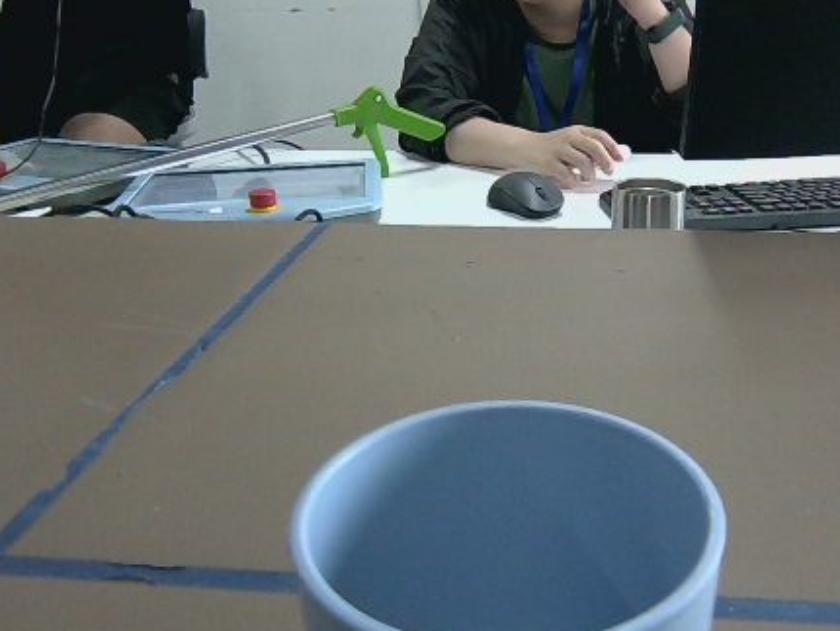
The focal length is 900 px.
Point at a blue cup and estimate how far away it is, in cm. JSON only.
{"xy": [506, 557], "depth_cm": 20.9}
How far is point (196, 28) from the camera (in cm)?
181.2
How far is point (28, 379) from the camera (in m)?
0.454
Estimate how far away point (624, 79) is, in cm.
137.7
